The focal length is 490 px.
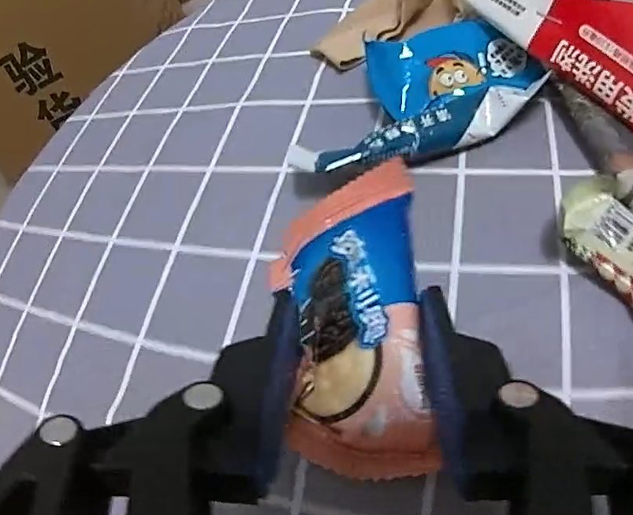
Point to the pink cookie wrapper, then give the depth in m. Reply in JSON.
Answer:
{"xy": [352, 286], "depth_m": 0.122}

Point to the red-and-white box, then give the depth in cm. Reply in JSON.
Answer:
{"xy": [612, 26], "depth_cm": 12.7}

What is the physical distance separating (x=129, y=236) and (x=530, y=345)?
0.15 m

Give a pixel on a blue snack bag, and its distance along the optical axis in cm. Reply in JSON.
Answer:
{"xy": [431, 105], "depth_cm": 16.7}

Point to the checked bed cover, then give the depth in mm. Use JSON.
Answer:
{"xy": [100, 223], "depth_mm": 194}

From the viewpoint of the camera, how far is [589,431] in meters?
0.07

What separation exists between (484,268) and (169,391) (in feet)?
0.34

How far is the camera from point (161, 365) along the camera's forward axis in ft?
0.49

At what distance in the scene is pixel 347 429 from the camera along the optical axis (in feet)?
0.34

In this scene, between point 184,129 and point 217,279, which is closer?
point 217,279

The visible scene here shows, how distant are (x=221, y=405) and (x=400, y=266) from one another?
60mm

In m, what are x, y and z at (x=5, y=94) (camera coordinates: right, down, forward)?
(-0.582, -0.272, 0.723)

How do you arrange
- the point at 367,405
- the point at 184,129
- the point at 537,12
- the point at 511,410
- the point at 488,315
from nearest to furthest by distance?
1. the point at 511,410
2. the point at 367,405
3. the point at 488,315
4. the point at 537,12
5. the point at 184,129

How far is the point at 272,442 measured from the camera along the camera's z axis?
8.2 cm

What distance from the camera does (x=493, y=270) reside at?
0.14 meters

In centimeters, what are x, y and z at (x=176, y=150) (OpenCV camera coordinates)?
(-6.2, -4.6, 20.5)

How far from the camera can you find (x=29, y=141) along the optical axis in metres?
0.82

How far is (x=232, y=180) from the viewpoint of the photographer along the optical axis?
18.6 cm

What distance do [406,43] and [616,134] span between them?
0.09 metres

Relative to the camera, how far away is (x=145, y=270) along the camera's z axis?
6.82 inches

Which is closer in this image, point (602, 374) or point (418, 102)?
point (602, 374)
